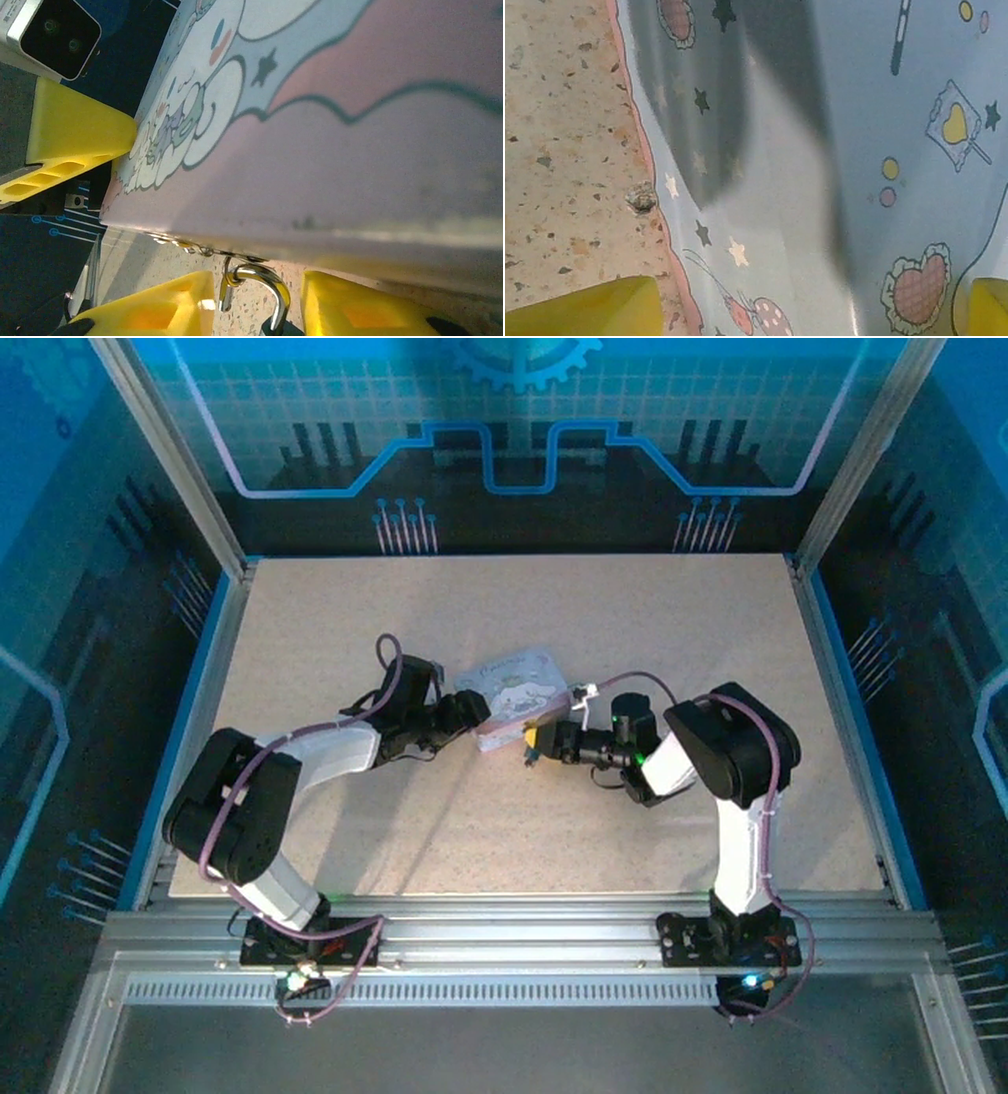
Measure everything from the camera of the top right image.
**Question:** Which way should you move, and how far in each direction, so you point directly at the tin lid at (x=929, y=77)? [inches] Number only. Positive means right and down.
**Answer:** 0.7, -1.8

**Question:** Quick one: depth of the tin lid at (x=929, y=77)? [inches] Number only.
**Answer:** 3.0

